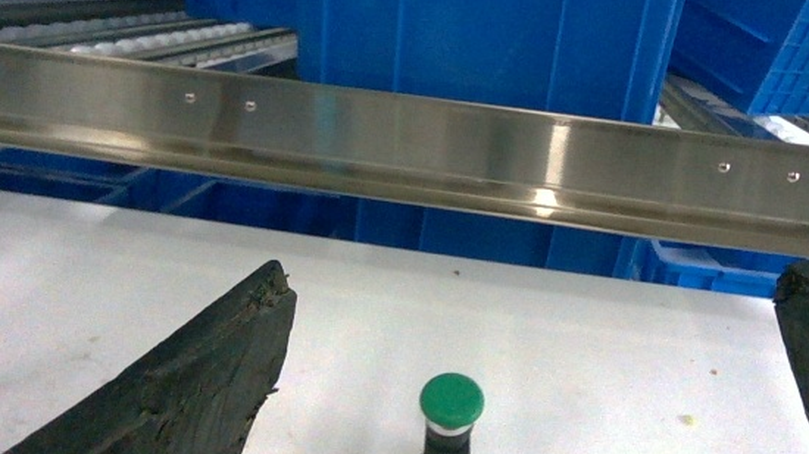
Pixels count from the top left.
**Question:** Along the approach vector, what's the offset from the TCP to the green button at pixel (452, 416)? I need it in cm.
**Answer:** 13.7 cm.

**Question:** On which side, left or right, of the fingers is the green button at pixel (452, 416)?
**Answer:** Left.

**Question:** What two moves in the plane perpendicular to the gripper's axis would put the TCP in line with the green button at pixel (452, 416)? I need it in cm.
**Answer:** Left 2.7 cm, down 23.3 cm.

